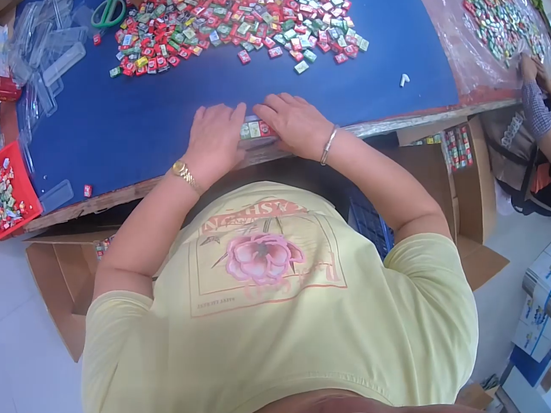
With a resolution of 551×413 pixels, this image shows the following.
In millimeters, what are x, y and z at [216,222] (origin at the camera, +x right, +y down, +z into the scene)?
(-79, 22, 350)

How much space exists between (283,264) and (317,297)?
47 mm

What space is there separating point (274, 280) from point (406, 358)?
0.140 meters

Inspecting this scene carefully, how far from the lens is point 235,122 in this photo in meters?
0.379

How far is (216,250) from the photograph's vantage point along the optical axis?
26.4 cm

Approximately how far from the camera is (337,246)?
264mm

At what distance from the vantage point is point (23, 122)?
0.408 m

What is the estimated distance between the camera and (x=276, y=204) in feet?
1.172

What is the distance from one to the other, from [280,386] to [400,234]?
31.4 centimetres

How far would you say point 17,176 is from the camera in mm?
438

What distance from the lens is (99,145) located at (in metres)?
0.453

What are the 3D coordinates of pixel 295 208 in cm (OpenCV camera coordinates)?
(2.7, 0.3, 35.6)

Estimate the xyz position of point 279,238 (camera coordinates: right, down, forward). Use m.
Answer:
(0.005, 0.032, 0.267)

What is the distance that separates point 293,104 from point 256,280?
0.271 metres

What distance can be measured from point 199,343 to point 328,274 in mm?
127

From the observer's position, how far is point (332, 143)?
35.1 cm

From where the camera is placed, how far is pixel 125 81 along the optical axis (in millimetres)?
430
